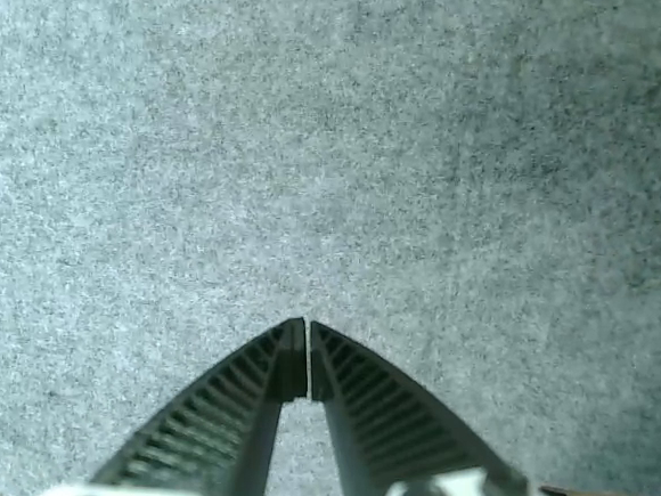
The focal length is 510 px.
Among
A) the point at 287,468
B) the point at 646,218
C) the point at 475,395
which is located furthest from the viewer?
the point at 287,468

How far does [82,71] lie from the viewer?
0.29 metres

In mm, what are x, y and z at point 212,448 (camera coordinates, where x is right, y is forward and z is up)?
(-20, 88, -34)

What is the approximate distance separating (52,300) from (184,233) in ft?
0.31

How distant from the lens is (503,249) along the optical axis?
0.814 feet

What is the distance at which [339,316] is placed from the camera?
10.62 inches

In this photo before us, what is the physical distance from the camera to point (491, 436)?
0.26m

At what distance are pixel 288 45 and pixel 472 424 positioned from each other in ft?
0.69

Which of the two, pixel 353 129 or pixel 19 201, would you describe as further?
pixel 19 201

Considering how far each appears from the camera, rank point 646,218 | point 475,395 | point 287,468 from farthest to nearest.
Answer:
point 287,468, point 475,395, point 646,218

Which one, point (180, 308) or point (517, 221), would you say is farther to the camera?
point (180, 308)

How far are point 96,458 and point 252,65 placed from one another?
24.7cm

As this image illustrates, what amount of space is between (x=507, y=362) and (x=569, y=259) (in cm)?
5.7

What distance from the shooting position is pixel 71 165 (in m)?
0.29

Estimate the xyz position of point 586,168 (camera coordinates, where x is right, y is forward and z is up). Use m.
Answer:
(0.118, 0.237, 0.037)

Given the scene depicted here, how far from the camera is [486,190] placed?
24.7 cm

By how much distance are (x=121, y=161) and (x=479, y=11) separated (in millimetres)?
201

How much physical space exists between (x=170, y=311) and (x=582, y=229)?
0.22 metres

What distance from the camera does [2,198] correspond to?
30.7 centimetres

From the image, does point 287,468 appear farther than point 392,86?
Yes

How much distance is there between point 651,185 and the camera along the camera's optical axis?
0.23 meters

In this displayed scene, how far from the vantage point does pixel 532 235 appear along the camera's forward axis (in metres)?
0.24

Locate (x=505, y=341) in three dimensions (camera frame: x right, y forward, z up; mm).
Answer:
(86, 252, -46)
